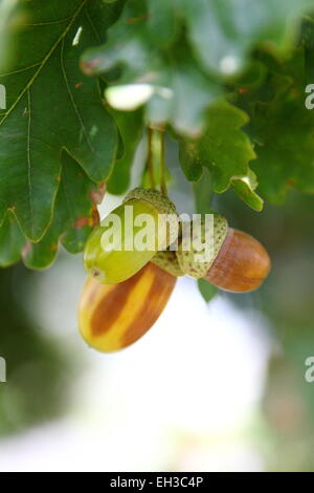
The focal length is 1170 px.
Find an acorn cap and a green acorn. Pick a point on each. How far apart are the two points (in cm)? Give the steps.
Acorn cap: pixel (195, 255), depth ≈ 31.8 cm
Green acorn: pixel (128, 235), depth ≈ 28.9 cm
Offset across the image ≈ 1.8 cm
Depth offset = 31.8 - 28.9 = 2.9 cm
Total distance = sqrt(offset across the image^2 + depth offset^2) = sqrt(1.8^2 + 2.9^2) = 3.4 cm
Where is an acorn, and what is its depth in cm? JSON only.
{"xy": [227, 259], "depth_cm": 31.9}
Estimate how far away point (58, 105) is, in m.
0.30
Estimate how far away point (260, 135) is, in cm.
33.1
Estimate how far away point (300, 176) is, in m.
0.34
